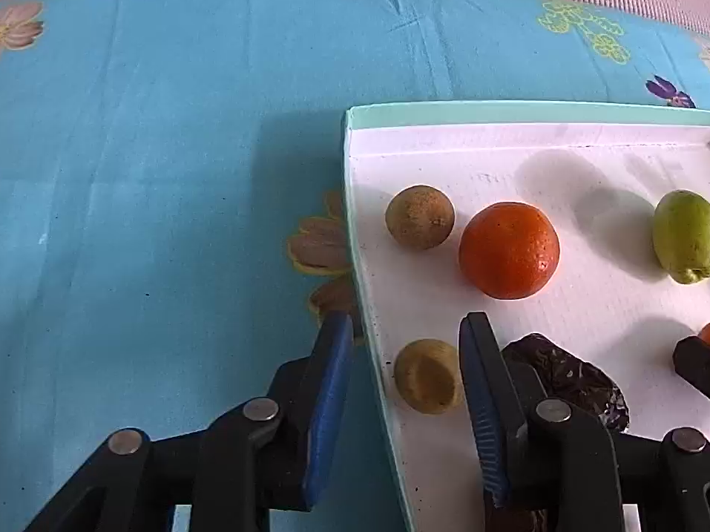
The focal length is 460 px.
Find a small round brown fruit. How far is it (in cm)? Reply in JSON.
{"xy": [420, 218], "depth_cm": 17.1}
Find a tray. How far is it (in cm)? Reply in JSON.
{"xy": [597, 165], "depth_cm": 23.4}
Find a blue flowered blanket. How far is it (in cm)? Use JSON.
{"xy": [73, 221], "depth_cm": 16.6}
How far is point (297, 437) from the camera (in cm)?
7.1
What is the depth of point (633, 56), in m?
0.30
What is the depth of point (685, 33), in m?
0.35
